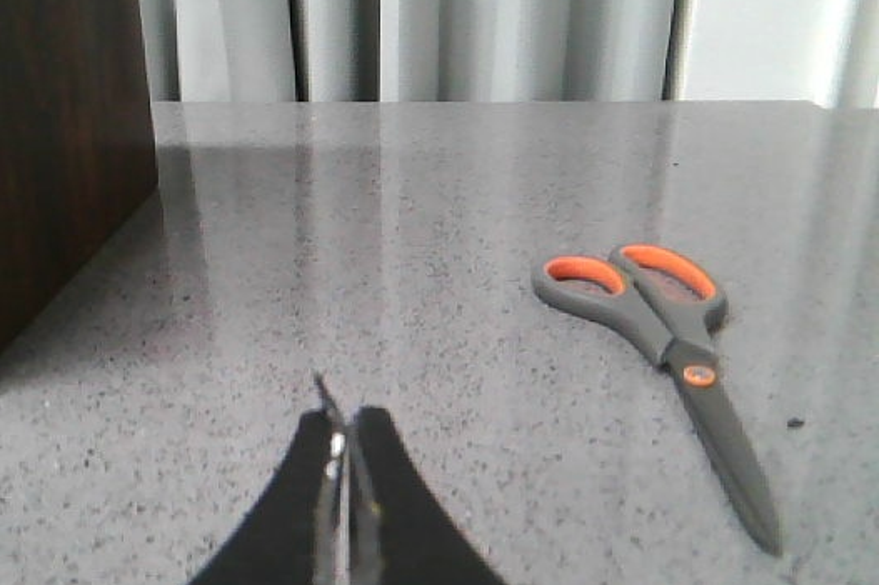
Query: How far would my fingertips travel in a straight line to get to the scissors near (647, 294)? A rough figure will do.
Result: around 272 mm
